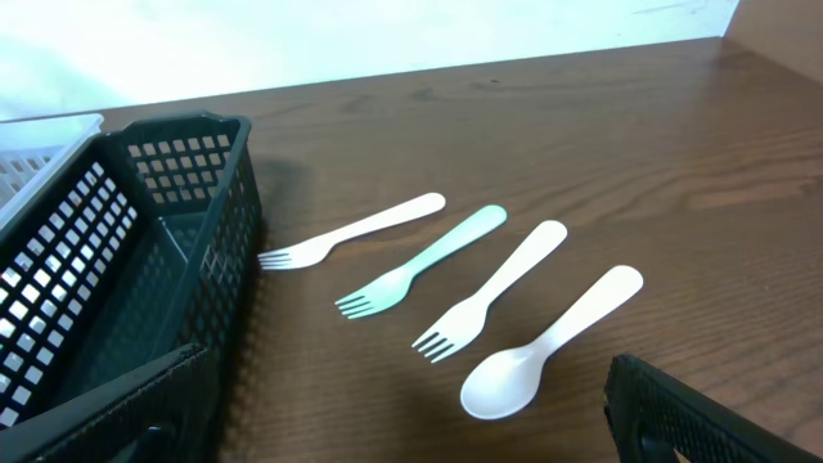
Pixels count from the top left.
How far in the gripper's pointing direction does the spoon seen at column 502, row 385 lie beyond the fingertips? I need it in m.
0.108 m.
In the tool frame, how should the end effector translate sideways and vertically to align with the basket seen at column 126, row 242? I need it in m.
0.229 m left / 0.077 m down.
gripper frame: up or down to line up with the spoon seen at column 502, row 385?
Down.
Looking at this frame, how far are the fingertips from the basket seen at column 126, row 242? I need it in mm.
331 mm.
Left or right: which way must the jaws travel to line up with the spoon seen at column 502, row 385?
Right.
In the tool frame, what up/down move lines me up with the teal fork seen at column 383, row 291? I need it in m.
0.091 m down.
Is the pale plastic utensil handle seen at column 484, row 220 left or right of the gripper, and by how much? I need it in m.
0.061 m right.
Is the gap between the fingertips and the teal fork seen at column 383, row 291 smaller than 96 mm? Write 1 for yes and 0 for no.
0
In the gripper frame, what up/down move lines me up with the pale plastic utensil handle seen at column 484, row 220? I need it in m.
0.064 m down.
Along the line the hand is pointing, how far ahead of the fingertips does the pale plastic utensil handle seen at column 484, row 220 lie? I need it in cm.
24.4 cm.
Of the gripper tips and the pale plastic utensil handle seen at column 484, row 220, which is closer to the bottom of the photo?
The gripper tips.
